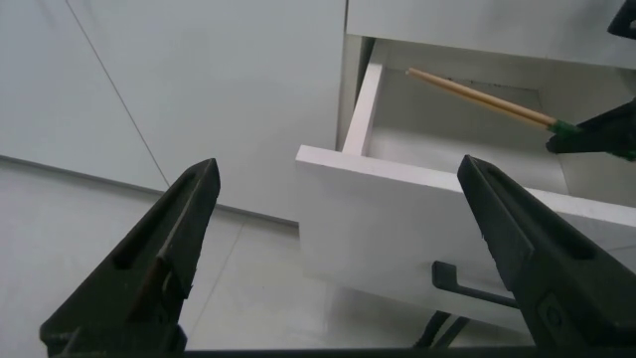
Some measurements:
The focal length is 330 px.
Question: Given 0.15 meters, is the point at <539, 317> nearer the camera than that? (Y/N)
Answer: Y.

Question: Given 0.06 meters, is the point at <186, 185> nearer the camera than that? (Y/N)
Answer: N.

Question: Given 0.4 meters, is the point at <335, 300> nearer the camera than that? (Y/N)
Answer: N.

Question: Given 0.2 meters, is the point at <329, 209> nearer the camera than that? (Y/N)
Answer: N.

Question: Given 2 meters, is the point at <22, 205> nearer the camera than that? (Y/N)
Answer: Y.

